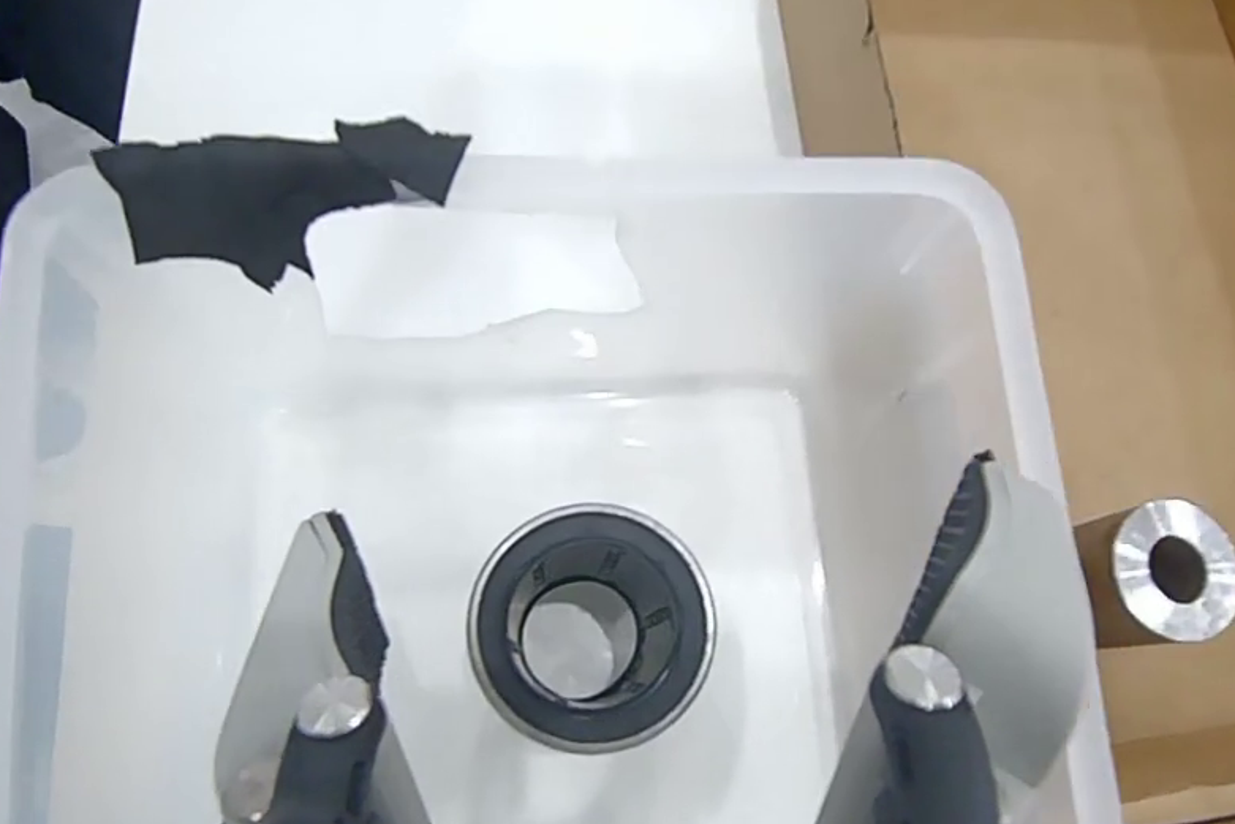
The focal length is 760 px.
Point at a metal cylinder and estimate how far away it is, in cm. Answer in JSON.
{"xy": [1159, 563], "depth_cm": 20.2}
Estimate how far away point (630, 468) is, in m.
0.23
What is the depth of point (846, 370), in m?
0.22
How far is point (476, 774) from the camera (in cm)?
20.8
